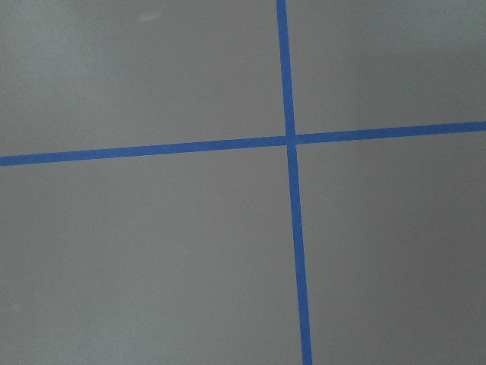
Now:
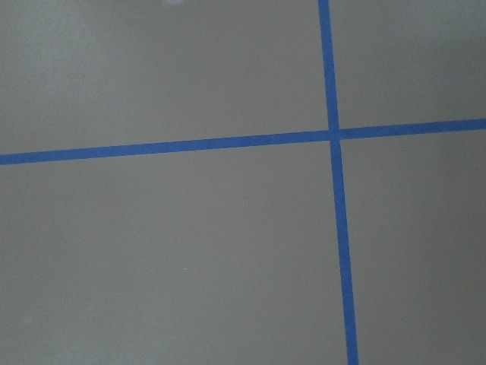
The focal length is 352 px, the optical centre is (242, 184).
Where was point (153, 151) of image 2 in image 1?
[127, 154]
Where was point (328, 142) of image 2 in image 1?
[285, 147]
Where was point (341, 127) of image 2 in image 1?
[297, 133]
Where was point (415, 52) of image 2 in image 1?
[366, 65]
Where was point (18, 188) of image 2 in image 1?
[7, 186]
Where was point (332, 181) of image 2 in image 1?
[289, 182]
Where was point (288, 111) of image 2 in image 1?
[249, 118]
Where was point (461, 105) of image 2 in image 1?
[408, 113]
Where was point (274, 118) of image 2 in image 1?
[236, 124]
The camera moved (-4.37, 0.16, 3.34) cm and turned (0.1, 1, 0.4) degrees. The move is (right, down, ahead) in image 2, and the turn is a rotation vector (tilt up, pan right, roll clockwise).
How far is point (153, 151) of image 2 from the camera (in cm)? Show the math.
Same point in image 1: (127, 154)
Lens distortion: small
Corrected for the turn = (127, 154) rotated by (-0.1, -1, -0.4) degrees = (120, 155)
Disparity in x = 120 - 153 = -33 px
Pixels from centre = 120 - 242 = -122 px
Depth = (focal length * move right - pixels from centre * move ahead) / disparity = (352 * (-4.37) - (-122) * 3.34) / (-33) = (-1538.24 - (-407.48)) / (-33) = -1130.76 / (-33) = 34.3 cm
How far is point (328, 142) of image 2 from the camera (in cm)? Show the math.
Same point in image 1: (285, 147)
Lens distortion: small
Corrected for the turn = (285, 147) rotated by (-0.1, -1, -0.4) degrees = (279, 147)
Disparity in x = 279 - 328 = -49 px
Pixels from centre = 279 - 242 = 37 px
Depth = (focal length * move right - pixels from centre * move ahead) / disparity = (352 * (-4.37) - 37 * 3.34) / (-49) = (-1538.24 - 123.58) / (-49) = -1661.82 / (-49) = 33.9 cm
